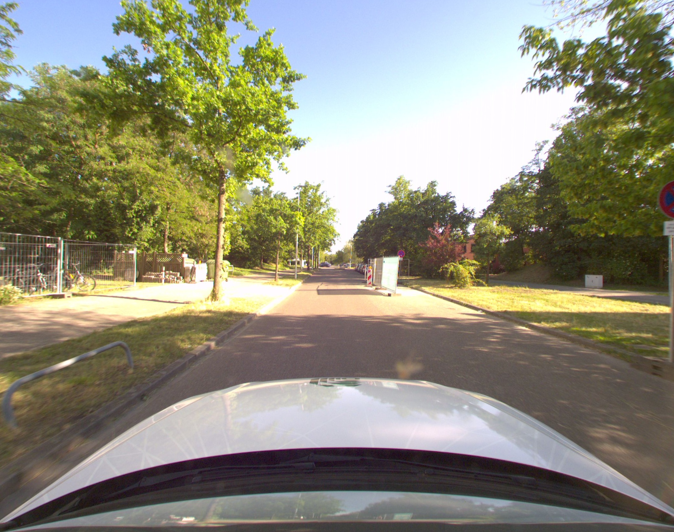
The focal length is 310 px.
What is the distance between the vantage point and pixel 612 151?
14.4 ft

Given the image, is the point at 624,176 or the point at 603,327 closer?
the point at 624,176

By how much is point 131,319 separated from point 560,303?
49.1ft

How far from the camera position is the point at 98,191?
19533 millimetres

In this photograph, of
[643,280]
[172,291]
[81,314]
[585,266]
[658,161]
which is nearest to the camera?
[658,161]

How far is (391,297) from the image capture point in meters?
14.5

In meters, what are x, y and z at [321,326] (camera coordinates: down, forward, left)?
(1.47, 7.59, 0.41)

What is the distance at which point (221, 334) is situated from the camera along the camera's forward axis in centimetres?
644

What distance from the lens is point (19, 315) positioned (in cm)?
705

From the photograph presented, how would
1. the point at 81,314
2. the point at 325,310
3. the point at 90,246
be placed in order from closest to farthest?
the point at 81,314, the point at 325,310, the point at 90,246

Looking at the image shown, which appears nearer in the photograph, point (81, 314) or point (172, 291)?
point (81, 314)

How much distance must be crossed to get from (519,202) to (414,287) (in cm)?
1676

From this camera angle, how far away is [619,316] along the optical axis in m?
9.48

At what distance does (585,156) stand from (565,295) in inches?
580

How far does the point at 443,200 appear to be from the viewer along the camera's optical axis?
36194mm

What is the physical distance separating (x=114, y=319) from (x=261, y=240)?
4180 cm

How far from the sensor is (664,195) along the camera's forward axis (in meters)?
4.76

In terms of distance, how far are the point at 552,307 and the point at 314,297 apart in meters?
9.29

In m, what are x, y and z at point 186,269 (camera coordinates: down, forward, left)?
(0.19, 17.97, 8.93)

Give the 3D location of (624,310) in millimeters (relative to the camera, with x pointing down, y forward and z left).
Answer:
(1491, 10789, -9840)

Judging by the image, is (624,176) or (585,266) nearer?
(624,176)

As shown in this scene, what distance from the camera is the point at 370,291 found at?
17.2 meters

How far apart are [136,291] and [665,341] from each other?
53.8 ft
